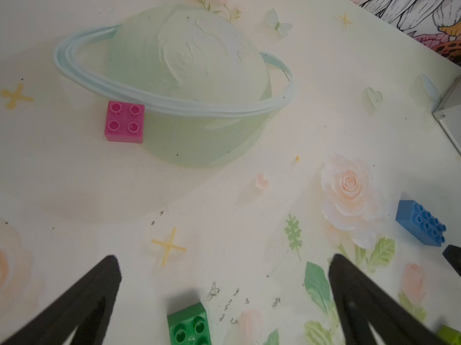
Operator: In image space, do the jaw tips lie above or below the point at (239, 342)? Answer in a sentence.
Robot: In the photo, the jaw tips are above the point at (239, 342).
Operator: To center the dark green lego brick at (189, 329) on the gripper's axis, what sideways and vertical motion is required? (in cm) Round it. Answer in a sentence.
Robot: The offset is 3 cm to the left and 12 cm down.
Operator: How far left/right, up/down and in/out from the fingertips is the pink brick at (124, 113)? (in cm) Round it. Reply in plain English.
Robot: 9 cm to the left, 2 cm up and 13 cm forward from the fingertips.
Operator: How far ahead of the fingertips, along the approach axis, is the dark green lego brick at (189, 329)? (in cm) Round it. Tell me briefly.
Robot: Around 3 cm to go.
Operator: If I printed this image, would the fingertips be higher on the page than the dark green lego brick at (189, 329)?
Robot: Yes.
